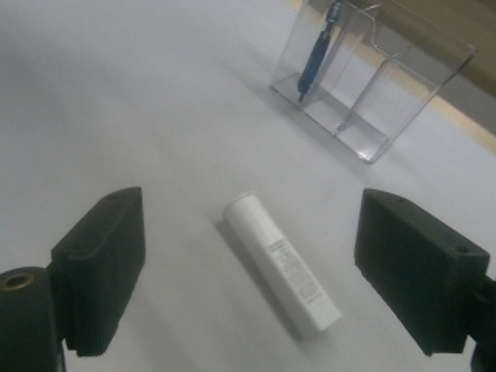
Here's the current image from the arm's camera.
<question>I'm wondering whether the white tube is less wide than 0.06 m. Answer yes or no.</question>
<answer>Yes.</answer>
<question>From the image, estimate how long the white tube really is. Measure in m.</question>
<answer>0.09 m.</answer>
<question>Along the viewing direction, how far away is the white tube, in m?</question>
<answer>0.19 m.</answer>
